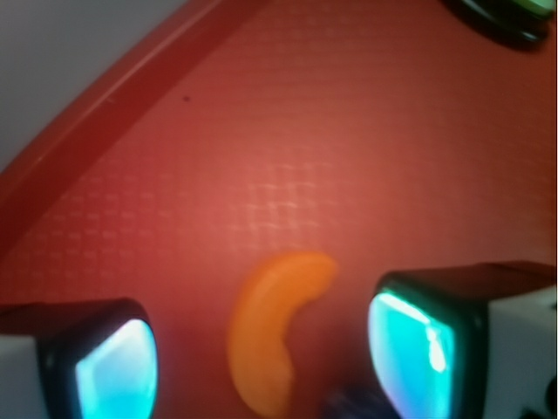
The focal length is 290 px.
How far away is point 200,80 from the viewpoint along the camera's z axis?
132mm

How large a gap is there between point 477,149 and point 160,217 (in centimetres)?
14.2

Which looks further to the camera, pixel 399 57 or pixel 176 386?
pixel 399 57

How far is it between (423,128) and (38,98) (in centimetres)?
16.2

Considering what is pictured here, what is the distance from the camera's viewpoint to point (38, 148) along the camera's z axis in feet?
0.370

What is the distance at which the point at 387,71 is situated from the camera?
5.20 inches

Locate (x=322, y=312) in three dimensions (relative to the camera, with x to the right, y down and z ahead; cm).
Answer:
(2.2, 3.8, 11.0)

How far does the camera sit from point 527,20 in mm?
125

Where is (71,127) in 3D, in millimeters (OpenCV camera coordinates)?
(-81, -36, 115)

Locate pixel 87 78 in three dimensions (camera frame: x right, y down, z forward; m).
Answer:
(-0.075, -0.058, 0.116)

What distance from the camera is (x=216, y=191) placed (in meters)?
0.121

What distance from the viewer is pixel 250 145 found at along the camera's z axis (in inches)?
4.92

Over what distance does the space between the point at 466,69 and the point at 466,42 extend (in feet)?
0.057

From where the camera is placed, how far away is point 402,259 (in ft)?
0.374

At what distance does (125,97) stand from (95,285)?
0.266ft

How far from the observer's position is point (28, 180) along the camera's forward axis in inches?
4.43

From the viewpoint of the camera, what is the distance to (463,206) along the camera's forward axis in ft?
0.385

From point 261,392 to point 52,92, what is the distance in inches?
5.51

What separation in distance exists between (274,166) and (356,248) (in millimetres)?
48
